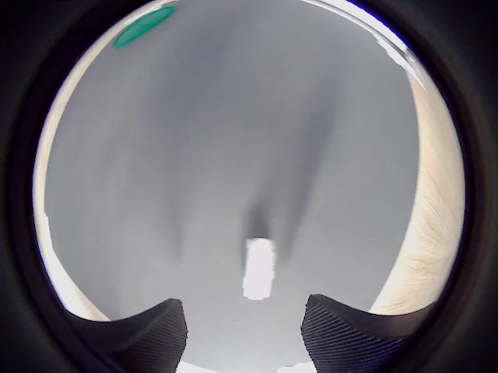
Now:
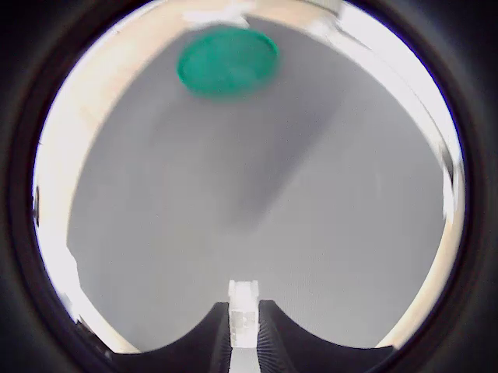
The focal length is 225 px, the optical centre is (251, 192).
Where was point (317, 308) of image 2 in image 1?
[221, 134]
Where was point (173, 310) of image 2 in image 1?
[88, 196]
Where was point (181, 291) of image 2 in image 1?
[91, 165]
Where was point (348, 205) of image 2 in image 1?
[224, 37]
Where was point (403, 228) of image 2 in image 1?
[315, 47]
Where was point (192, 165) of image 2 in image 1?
[110, 73]
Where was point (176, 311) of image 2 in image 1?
[89, 197]
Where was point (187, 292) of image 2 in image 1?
[95, 163]
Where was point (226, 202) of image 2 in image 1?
[125, 76]
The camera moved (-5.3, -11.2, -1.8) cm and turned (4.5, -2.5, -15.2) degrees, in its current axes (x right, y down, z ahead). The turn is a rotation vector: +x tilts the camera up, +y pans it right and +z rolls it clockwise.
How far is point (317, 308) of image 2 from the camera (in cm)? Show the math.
In image 1: (221, 134)
Lens distortion: too large to triangulate
Estimated depth ≈ 13.4 cm
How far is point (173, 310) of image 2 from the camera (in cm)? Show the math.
In image 1: (88, 196)
Lens distortion: too large to triangulate
Estimated depth ≈ 13.5 cm
